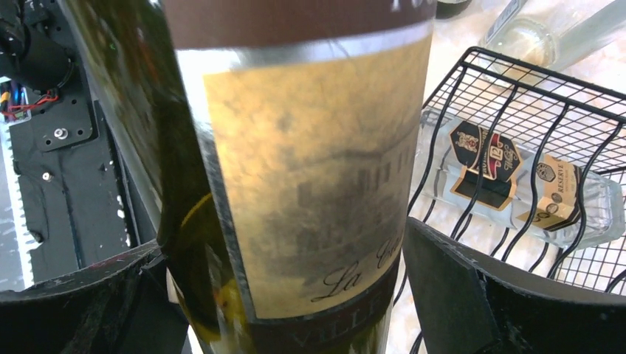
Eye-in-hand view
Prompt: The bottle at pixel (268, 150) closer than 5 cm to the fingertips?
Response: no

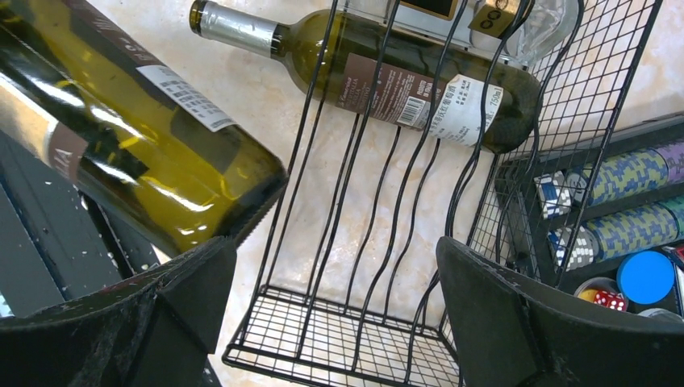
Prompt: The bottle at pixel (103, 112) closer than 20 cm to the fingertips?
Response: yes

